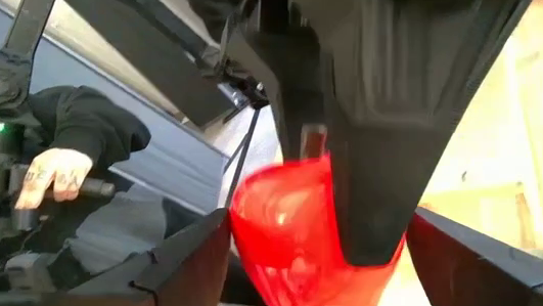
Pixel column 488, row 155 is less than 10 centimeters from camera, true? No
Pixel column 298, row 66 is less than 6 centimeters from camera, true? No
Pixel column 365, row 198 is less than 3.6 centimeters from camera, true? No
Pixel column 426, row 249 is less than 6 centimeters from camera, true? No
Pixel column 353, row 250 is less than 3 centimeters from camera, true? No
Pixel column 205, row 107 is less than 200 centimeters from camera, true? No
